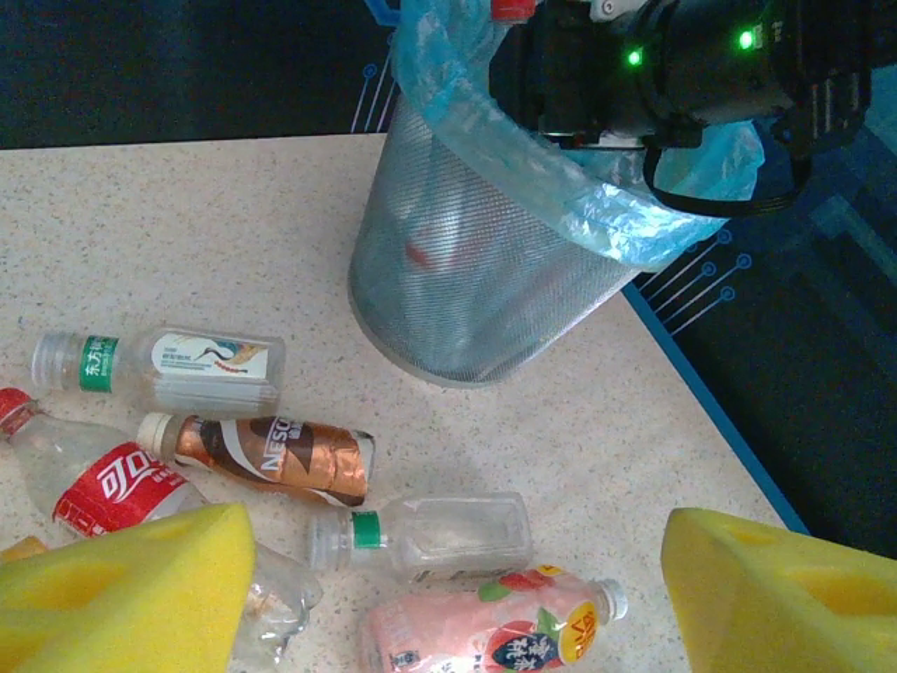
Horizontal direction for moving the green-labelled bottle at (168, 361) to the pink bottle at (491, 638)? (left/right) right
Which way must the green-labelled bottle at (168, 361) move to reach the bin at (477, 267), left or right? right
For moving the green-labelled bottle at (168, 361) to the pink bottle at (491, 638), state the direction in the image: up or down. down
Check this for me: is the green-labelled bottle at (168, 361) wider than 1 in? Yes
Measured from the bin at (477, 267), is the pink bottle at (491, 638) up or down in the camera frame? down
